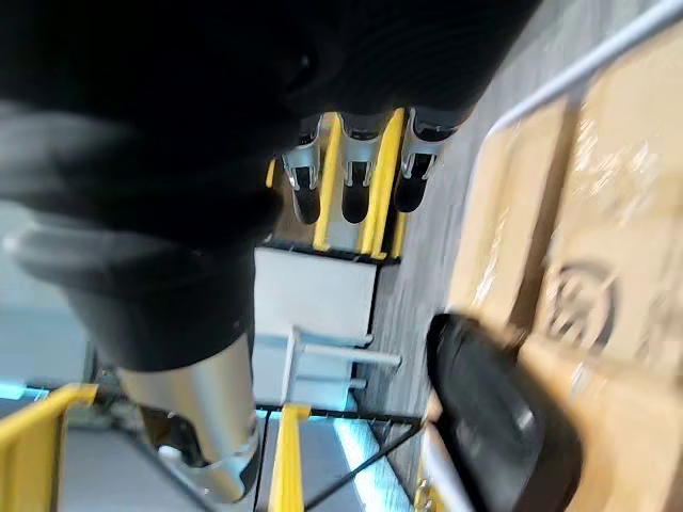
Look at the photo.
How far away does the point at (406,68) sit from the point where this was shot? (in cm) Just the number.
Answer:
6.6
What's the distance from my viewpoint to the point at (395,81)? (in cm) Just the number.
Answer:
6.8
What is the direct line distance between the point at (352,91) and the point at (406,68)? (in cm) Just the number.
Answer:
1.1
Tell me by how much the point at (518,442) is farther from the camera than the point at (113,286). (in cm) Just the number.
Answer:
28.1
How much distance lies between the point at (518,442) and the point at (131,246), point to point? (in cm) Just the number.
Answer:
41.0
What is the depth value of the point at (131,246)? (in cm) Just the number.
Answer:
5.8
